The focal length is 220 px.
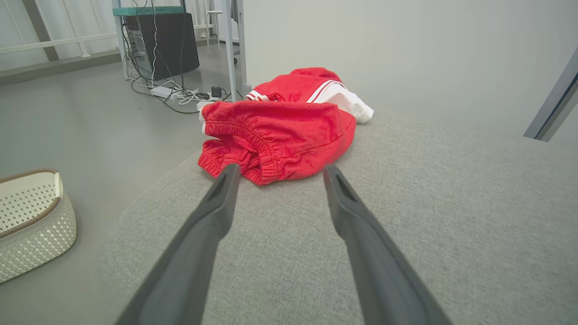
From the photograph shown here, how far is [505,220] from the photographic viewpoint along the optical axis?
20.4 centimetres

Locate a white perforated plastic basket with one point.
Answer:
(40,239)

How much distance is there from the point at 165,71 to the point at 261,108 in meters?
1.703

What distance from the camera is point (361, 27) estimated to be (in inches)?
26.07

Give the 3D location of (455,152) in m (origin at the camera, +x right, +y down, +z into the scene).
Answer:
(0.232, -0.004, 0.299)

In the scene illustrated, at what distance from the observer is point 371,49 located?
2.228 feet

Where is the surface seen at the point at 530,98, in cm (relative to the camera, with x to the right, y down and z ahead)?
(65.3, -15.4, 55.8)

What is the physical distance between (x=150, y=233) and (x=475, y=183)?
34.9 centimetres

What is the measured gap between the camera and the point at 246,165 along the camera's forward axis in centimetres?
25.0

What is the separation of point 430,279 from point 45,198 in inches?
31.21

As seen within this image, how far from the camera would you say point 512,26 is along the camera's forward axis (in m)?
0.510

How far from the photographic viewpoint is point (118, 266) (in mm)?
178

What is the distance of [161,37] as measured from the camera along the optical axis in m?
1.490

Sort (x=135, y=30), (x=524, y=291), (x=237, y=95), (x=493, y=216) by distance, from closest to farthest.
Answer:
1. (x=524, y=291)
2. (x=493, y=216)
3. (x=237, y=95)
4. (x=135, y=30)

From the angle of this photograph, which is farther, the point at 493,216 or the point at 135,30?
the point at 135,30

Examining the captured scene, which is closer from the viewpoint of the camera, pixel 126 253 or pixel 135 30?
pixel 126 253

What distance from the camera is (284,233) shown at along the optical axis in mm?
200

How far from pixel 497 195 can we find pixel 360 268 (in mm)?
262
